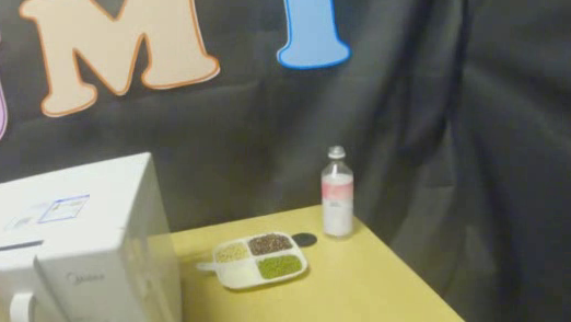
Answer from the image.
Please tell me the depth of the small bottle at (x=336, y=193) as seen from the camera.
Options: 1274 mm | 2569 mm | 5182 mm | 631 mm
631 mm
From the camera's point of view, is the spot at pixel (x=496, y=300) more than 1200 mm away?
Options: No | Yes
No
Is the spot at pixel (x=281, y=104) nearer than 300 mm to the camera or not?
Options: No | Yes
No
